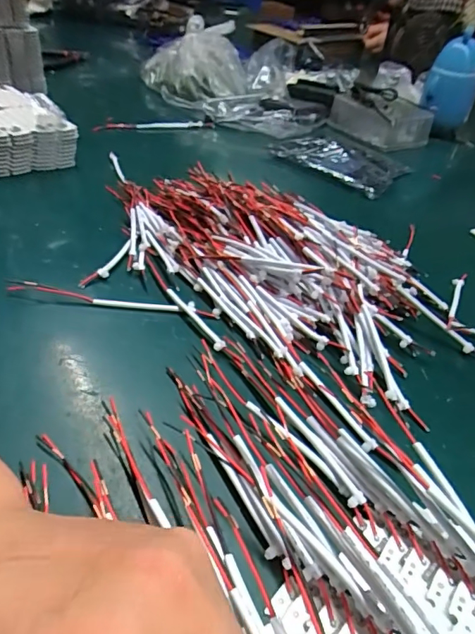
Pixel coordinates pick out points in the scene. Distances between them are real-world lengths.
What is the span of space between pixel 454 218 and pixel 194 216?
317 mm

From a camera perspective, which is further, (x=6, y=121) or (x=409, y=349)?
(x=6, y=121)

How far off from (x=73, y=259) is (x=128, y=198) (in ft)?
0.39

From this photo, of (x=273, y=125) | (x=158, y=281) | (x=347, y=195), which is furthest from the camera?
(x=273, y=125)

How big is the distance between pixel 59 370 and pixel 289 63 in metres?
0.90

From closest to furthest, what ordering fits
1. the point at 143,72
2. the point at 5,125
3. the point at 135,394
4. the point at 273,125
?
1. the point at 135,394
2. the point at 5,125
3. the point at 273,125
4. the point at 143,72

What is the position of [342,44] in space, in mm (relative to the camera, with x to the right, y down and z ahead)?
(265, -684, 1218)

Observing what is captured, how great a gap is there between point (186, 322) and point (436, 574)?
221mm

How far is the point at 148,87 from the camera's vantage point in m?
0.83

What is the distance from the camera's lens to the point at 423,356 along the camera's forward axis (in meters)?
0.34

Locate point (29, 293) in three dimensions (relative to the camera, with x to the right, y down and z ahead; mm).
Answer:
(-151, -17, 347)

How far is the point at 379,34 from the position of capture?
119.5 centimetres

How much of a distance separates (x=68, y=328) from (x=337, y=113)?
616 mm

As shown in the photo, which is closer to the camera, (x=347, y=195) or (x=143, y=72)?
(x=347, y=195)

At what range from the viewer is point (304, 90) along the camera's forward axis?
800 mm

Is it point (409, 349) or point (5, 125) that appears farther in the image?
point (5, 125)

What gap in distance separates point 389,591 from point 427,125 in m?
0.73

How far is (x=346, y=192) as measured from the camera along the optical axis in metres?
0.59

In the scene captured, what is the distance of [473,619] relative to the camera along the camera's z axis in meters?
0.18

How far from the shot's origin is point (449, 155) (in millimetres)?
755

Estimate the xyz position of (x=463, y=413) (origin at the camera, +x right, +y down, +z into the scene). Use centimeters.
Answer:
(14.8, 6.3, 30.6)

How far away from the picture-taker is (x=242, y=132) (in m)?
0.72

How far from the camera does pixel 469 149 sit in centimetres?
75.8
